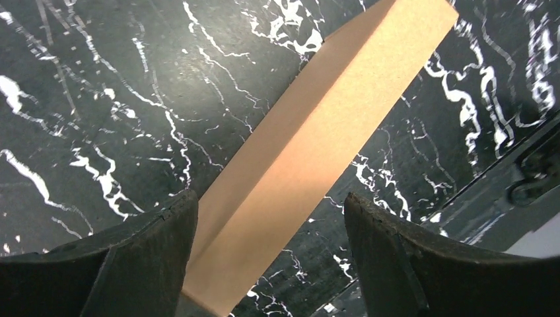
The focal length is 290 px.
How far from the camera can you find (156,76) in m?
0.236

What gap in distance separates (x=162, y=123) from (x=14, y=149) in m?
0.112

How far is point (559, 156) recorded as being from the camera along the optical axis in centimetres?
35.7

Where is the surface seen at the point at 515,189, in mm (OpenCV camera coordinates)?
(306, 36, 359)

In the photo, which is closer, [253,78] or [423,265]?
[423,265]

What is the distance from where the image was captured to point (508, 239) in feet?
1.230

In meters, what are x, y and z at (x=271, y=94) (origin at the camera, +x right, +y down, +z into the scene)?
(-0.003, -0.062, 0.262)

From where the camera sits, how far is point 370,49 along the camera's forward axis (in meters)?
0.137

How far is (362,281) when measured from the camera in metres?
0.119

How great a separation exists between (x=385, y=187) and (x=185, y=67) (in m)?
0.237

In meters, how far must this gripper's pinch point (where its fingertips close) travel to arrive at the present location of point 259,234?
0.021

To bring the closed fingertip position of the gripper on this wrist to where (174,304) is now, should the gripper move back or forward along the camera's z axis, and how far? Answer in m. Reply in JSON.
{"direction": "back", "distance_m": 0.036}

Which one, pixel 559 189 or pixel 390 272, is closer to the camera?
pixel 390 272

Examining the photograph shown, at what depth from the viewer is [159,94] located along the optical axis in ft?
0.785

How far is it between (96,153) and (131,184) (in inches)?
1.48

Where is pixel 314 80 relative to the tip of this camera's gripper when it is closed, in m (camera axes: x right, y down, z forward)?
(0.027, -0.068, 0.030)

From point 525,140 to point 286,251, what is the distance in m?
0.327

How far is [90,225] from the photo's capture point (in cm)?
24.6

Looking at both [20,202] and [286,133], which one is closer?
[286,133]

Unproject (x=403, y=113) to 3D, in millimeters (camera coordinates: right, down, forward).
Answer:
(136, -51, 300)

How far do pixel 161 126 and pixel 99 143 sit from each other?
0.169 feet

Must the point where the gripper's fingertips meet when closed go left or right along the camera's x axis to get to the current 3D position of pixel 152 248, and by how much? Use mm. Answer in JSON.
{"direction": "left", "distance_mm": 37}

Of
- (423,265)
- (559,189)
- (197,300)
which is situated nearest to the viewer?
(423,265)

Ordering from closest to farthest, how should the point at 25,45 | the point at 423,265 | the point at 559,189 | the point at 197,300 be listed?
the point at 423,265, the point at 197,300, the point at 25,45, the point at 559,189

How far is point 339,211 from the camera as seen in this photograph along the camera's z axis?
304 millimetres

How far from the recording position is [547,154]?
0.355 meters

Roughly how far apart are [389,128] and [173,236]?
255 mm
